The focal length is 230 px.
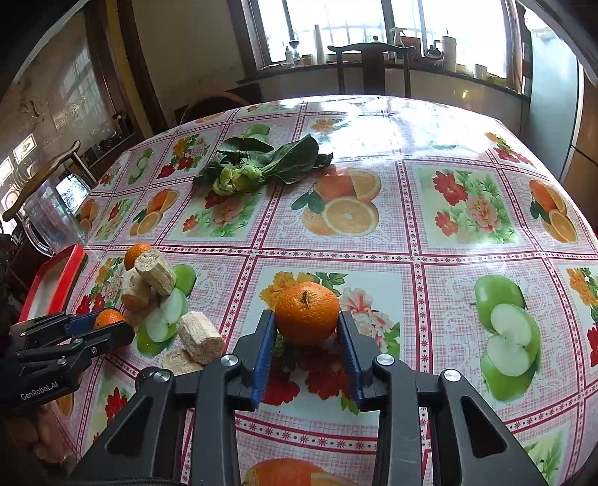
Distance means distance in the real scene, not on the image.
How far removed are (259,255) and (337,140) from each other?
0.587 ft

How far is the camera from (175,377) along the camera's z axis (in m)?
0.07

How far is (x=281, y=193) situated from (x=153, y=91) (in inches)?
71.60

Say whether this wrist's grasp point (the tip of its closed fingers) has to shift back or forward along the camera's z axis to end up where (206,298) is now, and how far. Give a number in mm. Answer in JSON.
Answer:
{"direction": "forward", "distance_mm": 32}

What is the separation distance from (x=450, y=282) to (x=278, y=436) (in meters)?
0.14

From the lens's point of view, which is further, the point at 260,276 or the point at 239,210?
the point at 239,210

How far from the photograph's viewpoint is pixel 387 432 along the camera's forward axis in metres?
0.05

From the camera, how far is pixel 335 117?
11.33 inches

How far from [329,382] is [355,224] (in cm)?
12.1

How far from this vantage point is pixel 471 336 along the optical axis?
10.7cm

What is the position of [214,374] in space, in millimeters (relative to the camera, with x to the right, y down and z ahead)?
(-32, 41, 69)

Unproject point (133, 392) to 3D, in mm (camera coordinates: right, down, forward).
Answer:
(-128, 101, 113)

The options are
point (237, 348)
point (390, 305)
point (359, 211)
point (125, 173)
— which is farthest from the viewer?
point (125, 173)

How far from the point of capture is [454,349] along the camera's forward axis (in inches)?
4.17

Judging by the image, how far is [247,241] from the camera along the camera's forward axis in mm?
193

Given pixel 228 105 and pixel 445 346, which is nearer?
pixel 445 346

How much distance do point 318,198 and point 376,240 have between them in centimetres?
7.2

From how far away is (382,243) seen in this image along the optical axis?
16.7 cm

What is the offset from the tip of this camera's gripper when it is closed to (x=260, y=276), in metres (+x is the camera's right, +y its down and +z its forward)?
(-0.034, -0.022, 0.037)

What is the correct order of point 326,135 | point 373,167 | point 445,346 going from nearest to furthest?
point 445,346 → point 373,167 → point 326,135

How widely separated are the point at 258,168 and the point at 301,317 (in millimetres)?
187

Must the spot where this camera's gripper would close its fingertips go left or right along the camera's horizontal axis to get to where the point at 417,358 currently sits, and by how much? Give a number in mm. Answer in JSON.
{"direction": "right", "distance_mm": 63}

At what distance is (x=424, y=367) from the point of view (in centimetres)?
10.5

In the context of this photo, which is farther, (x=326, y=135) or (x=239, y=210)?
(x=326, y=135)

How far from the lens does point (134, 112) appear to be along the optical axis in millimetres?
1033

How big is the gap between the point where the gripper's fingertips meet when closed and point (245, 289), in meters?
0.06

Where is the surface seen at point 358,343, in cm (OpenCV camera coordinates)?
(2.3, 3.6, 9.1)
